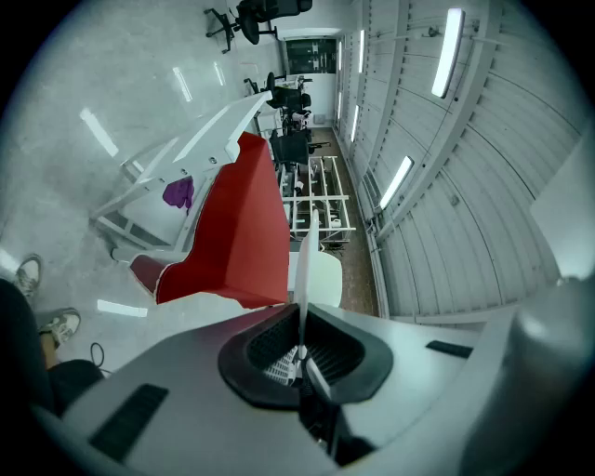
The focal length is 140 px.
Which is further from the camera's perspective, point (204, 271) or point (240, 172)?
point (240, 172)

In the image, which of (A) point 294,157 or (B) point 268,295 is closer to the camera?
(B) point 268,295

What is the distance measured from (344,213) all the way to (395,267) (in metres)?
1.750

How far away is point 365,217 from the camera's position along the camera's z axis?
12.324ft

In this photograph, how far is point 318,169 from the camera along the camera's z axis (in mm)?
4374

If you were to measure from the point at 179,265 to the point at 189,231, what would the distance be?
0.586 feet

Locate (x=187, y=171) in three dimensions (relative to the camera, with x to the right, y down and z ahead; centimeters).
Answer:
(-16.8, -10.0, 17.0)

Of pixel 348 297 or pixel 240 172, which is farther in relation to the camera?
pixel 348 297

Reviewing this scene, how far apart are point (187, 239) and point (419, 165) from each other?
3127 millimetres

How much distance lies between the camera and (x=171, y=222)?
41.2 cm

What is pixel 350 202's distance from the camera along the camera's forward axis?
4.150m

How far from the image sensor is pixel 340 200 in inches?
139.10

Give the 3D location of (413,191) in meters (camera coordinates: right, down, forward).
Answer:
(1.929, -0.763, 1.875)

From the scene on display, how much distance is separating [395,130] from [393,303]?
3902 millimetres

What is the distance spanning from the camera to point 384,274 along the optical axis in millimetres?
3210

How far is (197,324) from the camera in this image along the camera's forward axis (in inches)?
36.93

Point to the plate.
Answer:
(302,265)

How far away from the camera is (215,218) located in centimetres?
33.4

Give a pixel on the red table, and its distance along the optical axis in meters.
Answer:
(237, 232), 0.318 meters
